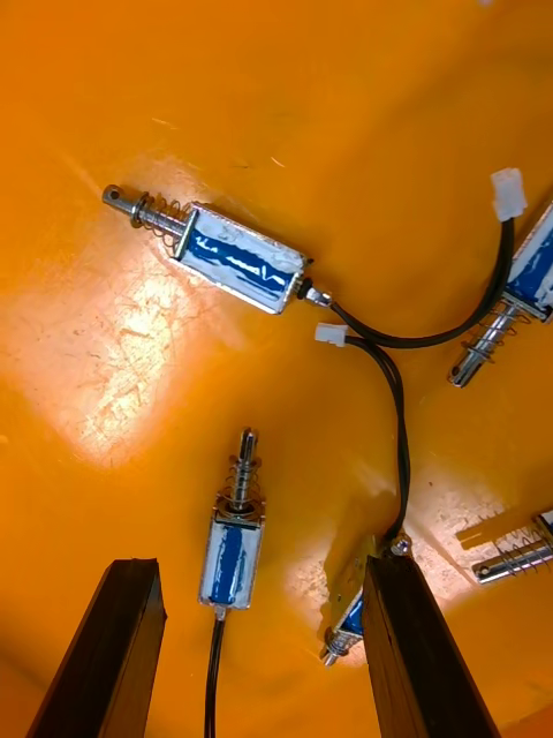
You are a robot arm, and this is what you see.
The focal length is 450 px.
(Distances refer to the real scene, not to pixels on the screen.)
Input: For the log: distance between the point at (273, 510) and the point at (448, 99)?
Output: Around 4.8 inches
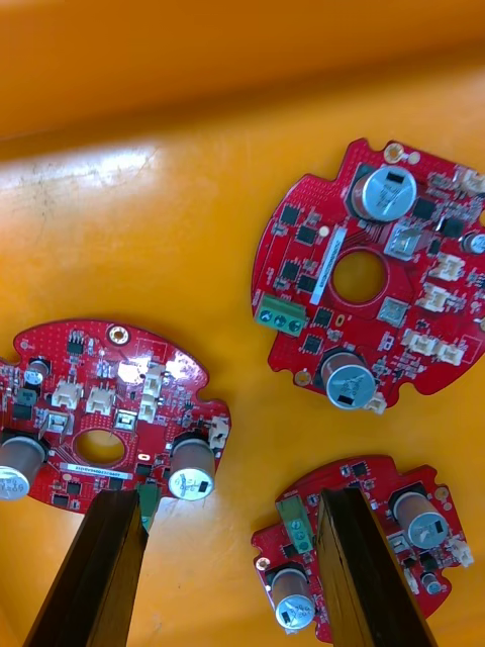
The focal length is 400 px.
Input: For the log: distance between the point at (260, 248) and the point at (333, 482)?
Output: Around 4.1 inches
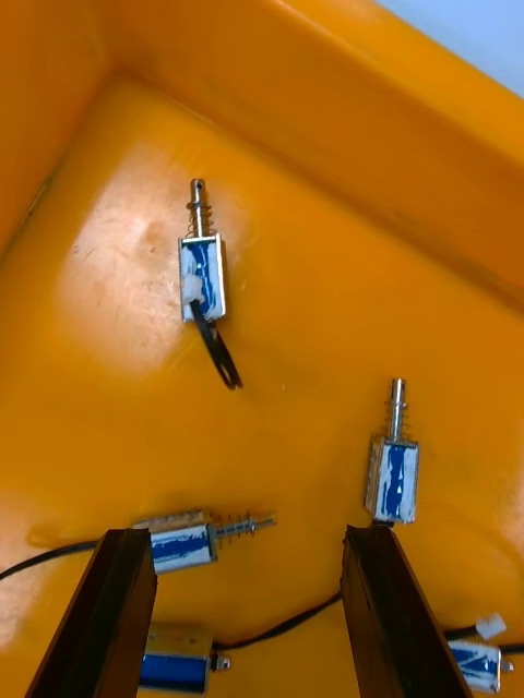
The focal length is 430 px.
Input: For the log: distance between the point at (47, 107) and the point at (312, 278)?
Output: Around 4.4 inches
